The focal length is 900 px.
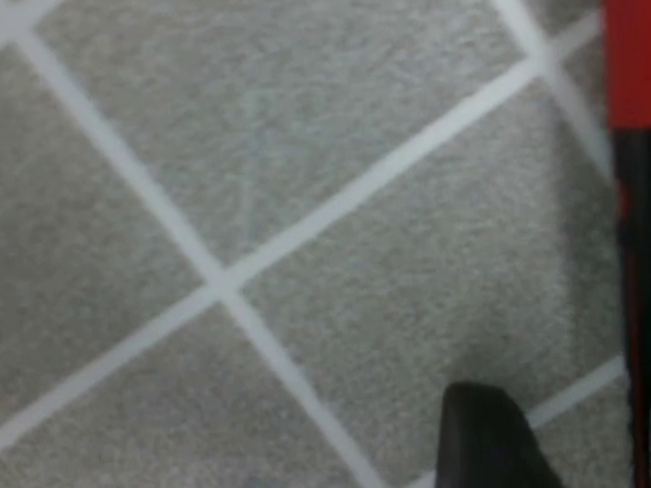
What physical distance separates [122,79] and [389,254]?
0.126 feet

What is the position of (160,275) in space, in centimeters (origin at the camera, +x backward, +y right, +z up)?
(-11.0, -2.0, -0.4)

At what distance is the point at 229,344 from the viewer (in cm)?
11.3

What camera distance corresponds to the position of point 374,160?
109mm

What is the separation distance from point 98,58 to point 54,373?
4.0cm

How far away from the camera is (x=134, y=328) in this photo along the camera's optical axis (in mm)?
111

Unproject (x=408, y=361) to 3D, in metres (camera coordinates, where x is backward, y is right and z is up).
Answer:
(-0.115, 0.011, -0.015)

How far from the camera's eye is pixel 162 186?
108mm

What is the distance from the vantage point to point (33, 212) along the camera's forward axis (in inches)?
4.22

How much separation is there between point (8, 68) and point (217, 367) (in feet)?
0.144

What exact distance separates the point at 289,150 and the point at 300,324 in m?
0.022

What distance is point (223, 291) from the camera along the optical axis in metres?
0.111

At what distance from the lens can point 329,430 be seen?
0.381 ft

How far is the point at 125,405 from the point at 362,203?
0.130 feet

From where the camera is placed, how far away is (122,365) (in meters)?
0.112

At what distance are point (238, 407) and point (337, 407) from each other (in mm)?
13

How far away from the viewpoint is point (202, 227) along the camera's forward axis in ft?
0.358

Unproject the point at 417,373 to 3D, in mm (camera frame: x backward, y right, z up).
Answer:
(-115, 12, -16)
